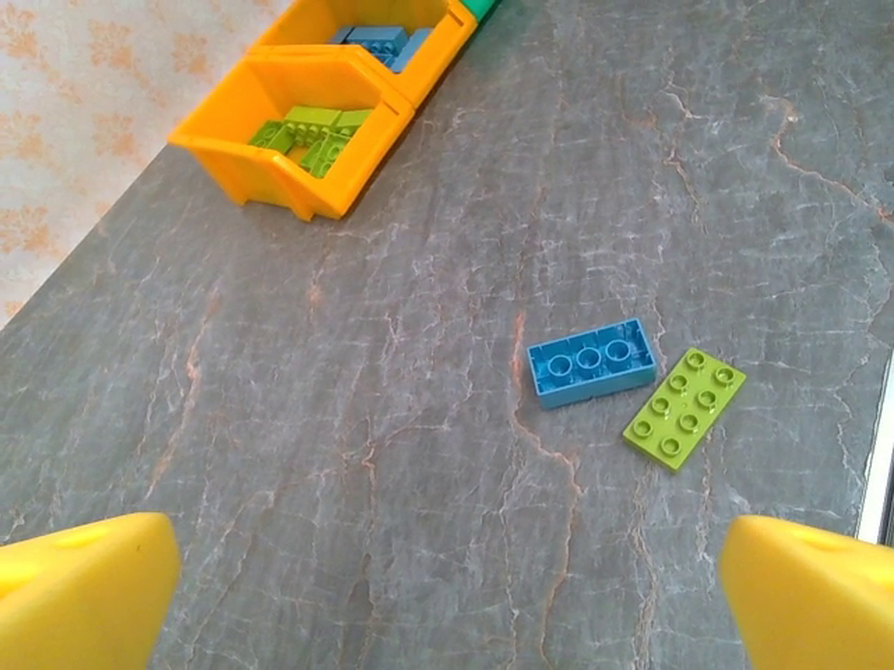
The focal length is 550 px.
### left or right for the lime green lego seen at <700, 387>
right

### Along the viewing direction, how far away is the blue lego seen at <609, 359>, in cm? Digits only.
29.6

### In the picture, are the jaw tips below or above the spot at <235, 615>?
above

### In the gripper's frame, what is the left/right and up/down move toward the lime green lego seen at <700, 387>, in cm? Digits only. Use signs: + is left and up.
-13.2, -7.6

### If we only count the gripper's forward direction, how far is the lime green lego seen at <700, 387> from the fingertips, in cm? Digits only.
17.8

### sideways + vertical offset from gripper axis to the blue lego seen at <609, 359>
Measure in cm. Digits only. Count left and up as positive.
-8.7, -6.8

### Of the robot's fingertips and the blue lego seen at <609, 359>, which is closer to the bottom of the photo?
the robot's fingertips

